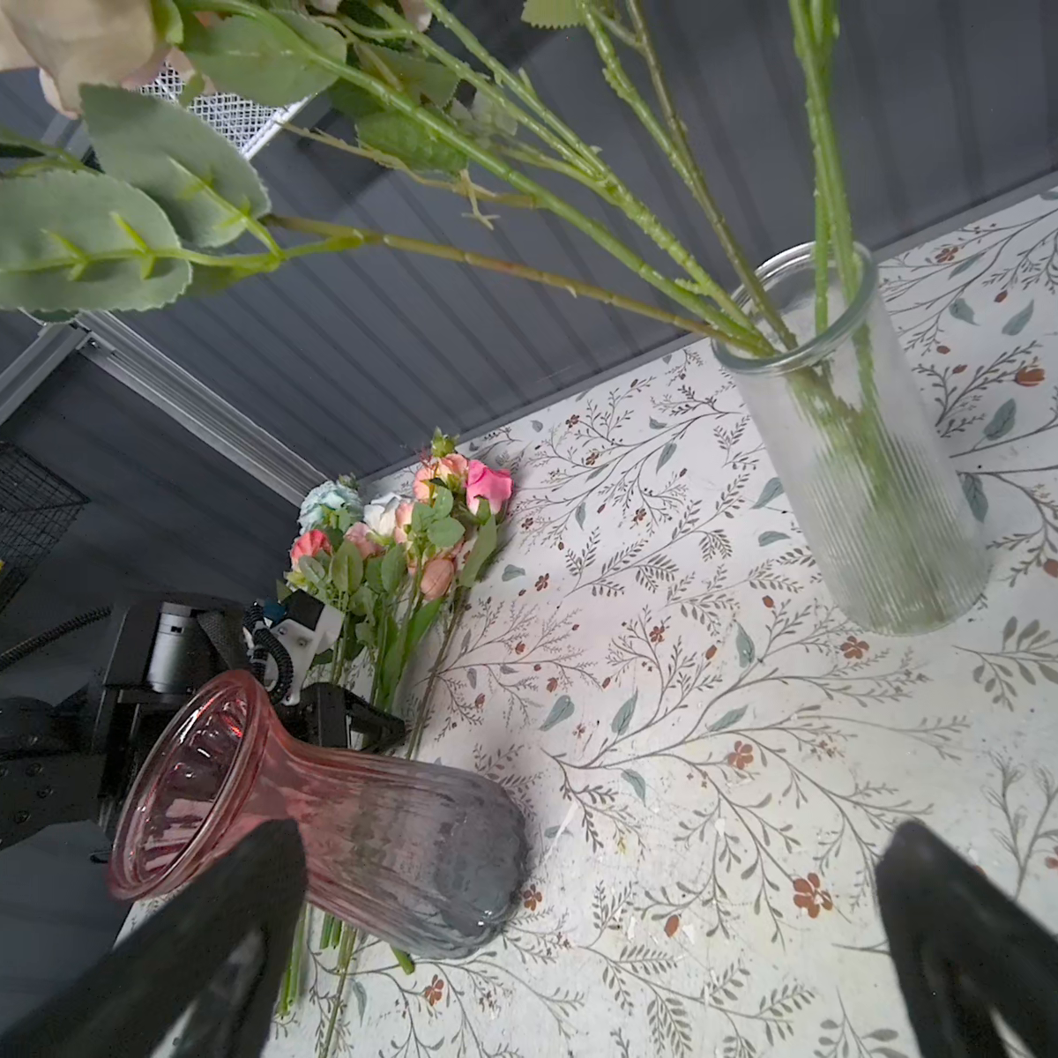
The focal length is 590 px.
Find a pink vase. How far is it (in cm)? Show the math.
Position in the image: (408, 831)
Opposite edges: (138, 776), (527, 851)
Apparent span = sqrt((527 - 138)^2 + (851 - 776)^2) = 396 px
Physical span: about 22.3 cm
Depth = focal length * physical span / apparent span = 590 * 22.3 / 396 = 33.2 cm
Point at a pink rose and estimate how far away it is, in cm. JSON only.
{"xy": [491, 482], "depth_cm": 61.3}
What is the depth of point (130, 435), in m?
0.794
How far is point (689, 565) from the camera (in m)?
0.457
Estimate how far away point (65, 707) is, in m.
0.369
